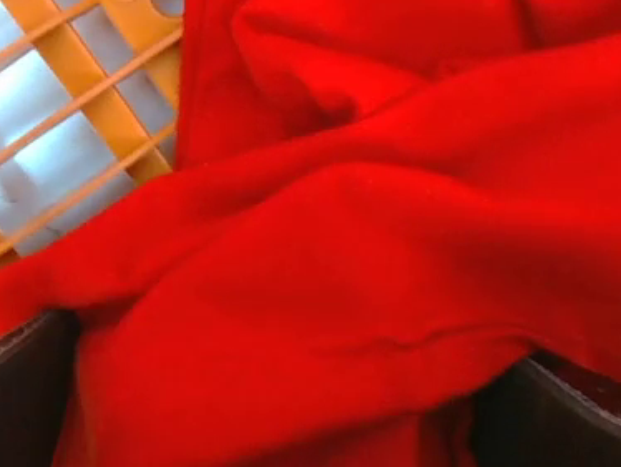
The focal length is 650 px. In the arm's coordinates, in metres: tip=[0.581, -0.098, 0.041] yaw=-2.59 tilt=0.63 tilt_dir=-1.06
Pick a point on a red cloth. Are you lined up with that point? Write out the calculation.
Red cloth: pixel (488, 108)
Going straight down, the gripper lands at: (254, 321)
Offset right in the image ≈ 0.039 m
Offset up in the image ≈ 0.049 m
Image right, in the arm's axes = (cos(yaw), sin(yaw)) = (cos(-2.59), sin(-2.59)) = (-0.852, -0.524)
Image up, in the arm's axes = (-sin(yaw), cos(yaw)) = (0.524, -0.852)
Move = offset right · image right + offset up · image up = 0.039 · (-0.852, -0.524) + 0.049 · (0.524, -0.852) = (-0.008, -0.062) m
Goal = tip + move = (0.581, -0.098) + (-0.008, -0.062) = (0.573, -0.160) m
Length of the move = √((-0.008)² + (-0.062)²) = 0.063 m
Lined up (within 0.02 m)? 0.063 ≥ 0.02, so no
